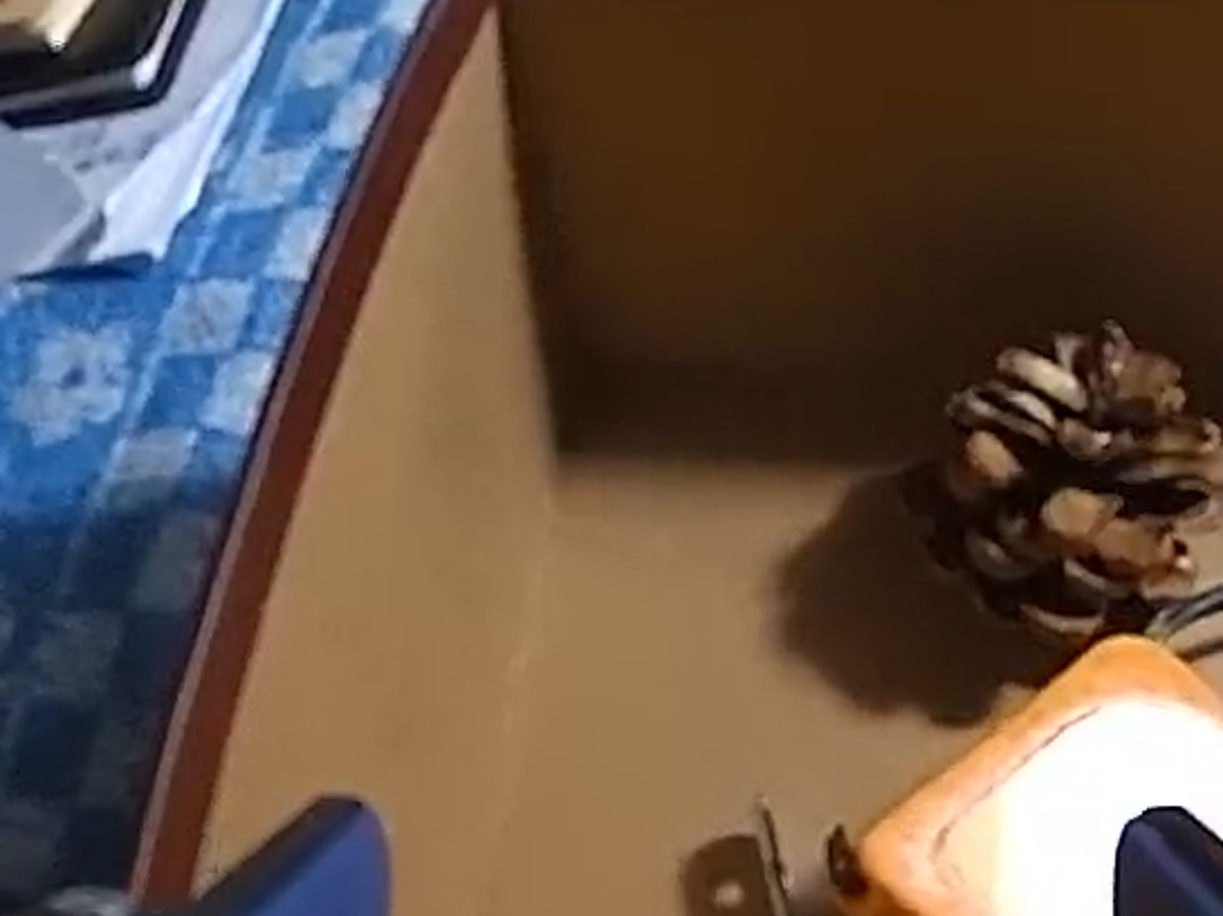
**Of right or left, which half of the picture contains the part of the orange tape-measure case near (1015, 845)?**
right

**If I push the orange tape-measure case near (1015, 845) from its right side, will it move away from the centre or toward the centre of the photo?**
toward the centre

